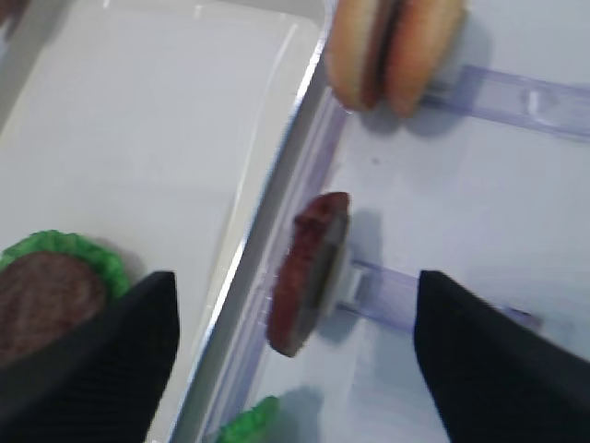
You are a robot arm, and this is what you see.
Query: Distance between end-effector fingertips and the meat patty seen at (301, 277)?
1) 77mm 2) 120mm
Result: 1) 77mm
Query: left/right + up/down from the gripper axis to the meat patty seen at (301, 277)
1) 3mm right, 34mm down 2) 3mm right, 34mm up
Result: 1) 3mm right, 34mm down
